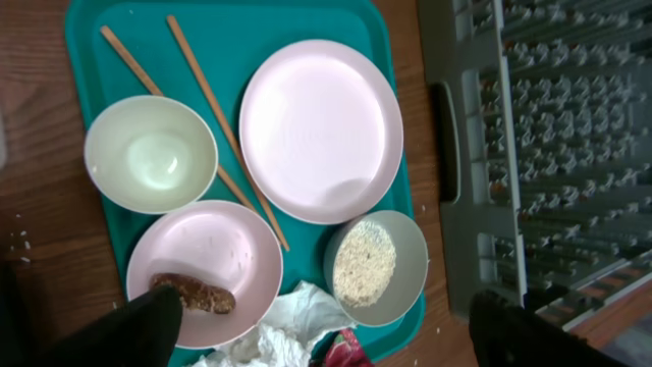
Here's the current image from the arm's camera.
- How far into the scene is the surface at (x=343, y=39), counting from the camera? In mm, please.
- About 366 mm.
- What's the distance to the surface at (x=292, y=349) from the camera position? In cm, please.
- About 29.7 cm.
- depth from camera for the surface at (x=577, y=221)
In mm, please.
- About 544 mm.
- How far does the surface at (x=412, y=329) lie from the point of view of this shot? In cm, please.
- About 40.2 cm.
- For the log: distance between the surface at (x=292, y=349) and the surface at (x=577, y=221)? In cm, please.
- About 51.7 cm.
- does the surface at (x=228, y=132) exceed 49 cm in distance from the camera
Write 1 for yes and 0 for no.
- 0
